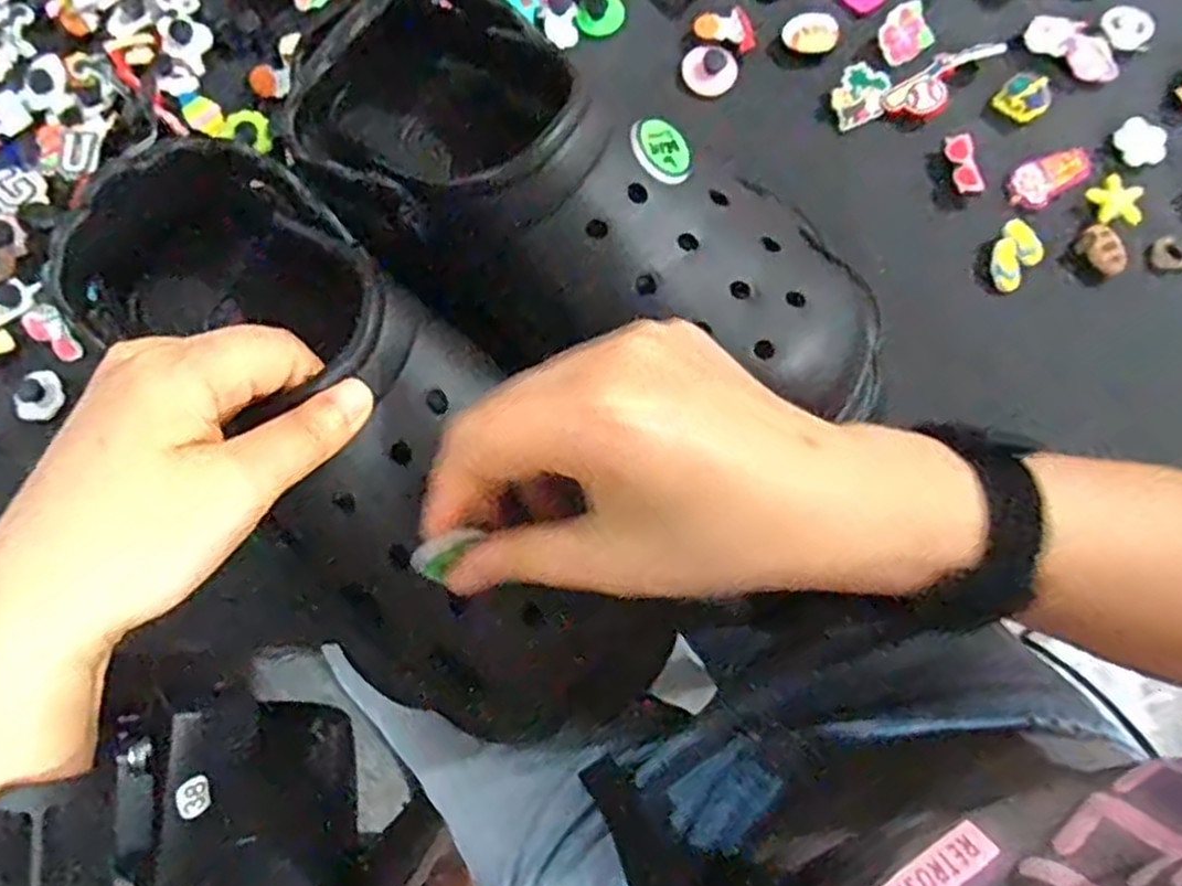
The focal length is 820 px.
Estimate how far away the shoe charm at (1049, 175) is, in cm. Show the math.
Endpoints: (1007, 193), (1093, 165)
Real size ~ 4.3 cm
Size in pixels = sqrt((1093 - 1007)**2 + (193 - 165)**2) = 90 px
Depth = focal length * real size / size in pixels = 820 * 4.3 / 90 = 39.2 cm
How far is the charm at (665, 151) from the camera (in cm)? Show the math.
Endpoints: (661, 119), (661, 182)
Real size ~ 2.4 cm
Size in pixels = 182 - 119 = 63 px
Depth = focal length * real size / size in pixels = 820 * 2.4 / 63 = 31.2 cm
